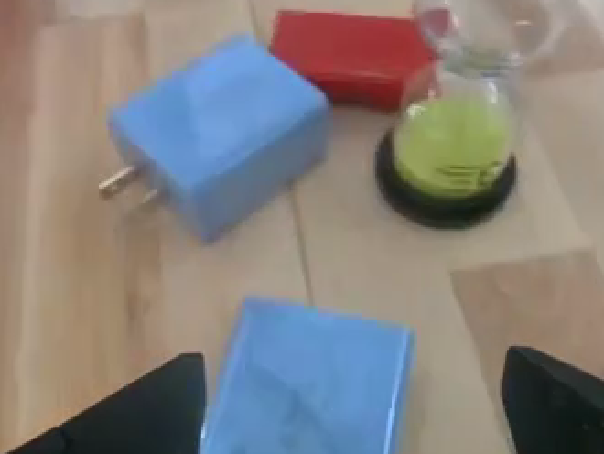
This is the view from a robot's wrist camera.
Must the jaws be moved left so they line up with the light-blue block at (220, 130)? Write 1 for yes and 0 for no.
1
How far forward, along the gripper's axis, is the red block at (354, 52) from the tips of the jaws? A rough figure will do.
0.13 m.
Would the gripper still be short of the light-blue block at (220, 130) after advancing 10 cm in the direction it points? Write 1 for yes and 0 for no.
0
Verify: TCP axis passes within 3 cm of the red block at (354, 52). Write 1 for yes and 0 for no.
0
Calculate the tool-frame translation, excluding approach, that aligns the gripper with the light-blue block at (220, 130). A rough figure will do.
Left by 0.04 m, up by 0.04 m.
